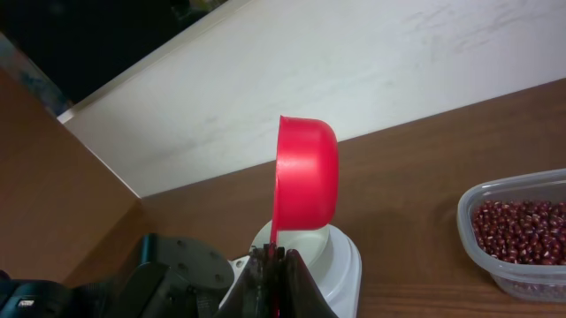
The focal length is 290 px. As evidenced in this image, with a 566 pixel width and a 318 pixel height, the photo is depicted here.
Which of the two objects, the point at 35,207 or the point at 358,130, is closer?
the point at 358,130

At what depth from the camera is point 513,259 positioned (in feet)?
0.856

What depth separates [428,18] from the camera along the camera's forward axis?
1.654ft

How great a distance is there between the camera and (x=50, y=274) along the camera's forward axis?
2.658ft

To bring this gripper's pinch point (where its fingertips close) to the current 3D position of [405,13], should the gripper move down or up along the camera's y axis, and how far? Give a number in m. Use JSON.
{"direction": "up", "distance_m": 0.295}

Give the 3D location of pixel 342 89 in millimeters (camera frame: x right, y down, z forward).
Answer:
(135, -150, 625)

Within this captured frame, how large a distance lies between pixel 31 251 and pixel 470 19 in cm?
117.2

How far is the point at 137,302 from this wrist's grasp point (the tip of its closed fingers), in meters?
0.125

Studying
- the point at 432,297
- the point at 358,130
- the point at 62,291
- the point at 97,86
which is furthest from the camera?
the point at 97,86

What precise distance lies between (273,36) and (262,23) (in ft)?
0.114

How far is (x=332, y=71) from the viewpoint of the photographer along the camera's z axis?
60.8 cm

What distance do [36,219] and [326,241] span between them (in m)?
0.893

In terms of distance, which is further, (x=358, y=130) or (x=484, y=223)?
(x=358, y=130)

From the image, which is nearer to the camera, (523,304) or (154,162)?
(523,304)

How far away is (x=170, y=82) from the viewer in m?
0.742

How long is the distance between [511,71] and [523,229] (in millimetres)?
376

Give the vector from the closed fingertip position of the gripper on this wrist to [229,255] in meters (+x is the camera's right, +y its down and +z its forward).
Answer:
(-0.099, 0.154, 0.461)

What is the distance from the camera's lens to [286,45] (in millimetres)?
604

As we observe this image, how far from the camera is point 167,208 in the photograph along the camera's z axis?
0.885m

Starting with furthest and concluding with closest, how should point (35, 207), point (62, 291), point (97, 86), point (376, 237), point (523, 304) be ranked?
point (97, 86) → point (35, 207) → point (376, 237) → point (523, 304) → point (62, 291)

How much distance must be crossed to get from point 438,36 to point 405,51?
0.058 metres

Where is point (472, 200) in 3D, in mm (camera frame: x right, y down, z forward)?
(211, 46, 313)

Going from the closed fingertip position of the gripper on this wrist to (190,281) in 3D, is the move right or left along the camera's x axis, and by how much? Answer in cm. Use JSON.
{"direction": "left", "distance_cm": 5.5}

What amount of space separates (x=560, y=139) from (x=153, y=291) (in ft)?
1.779

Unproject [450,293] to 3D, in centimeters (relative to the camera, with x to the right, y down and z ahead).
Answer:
(18.9, 15.0, 31.5)

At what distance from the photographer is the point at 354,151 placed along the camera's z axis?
0.636 meters

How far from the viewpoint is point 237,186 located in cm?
77.2
